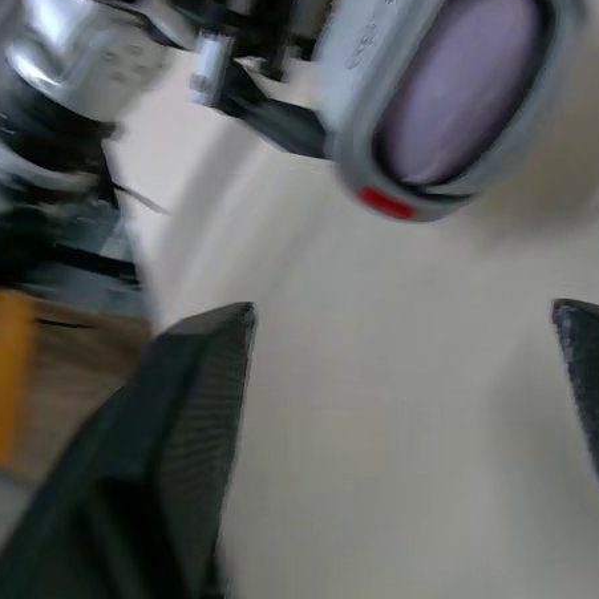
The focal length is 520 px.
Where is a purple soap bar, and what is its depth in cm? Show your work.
Pixel: (454, 100)
Opposite edges: (414, 60), (513, 111)
Size in pixels = sqrt((513 - 414)^2 + (111 - 60)^2) = 111 px
Actual size: about 2.7 cm
Depth = focal length * actual size / size in pixels = 520 * 2.7 / 111 = 12.6 cm
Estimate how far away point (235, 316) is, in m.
0.092
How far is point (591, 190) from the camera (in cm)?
13.3
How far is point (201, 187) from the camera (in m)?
0.387
